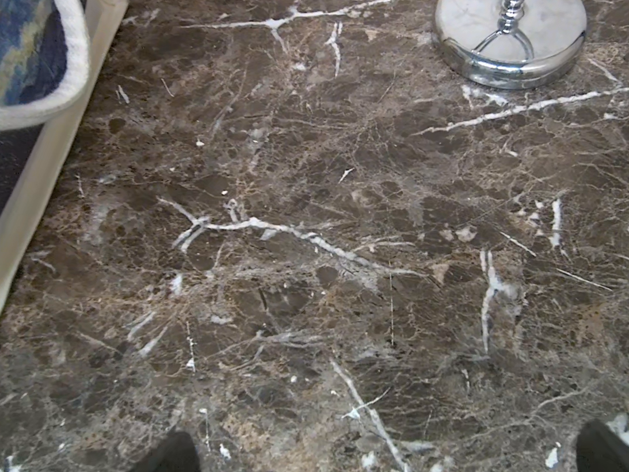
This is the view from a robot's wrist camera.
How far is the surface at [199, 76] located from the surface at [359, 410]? 321 mm.
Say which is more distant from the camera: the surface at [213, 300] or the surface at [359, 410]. The surface at [213, 300].
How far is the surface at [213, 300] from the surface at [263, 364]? 60 mm.
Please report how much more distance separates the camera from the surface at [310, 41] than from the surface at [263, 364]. 117 mm.
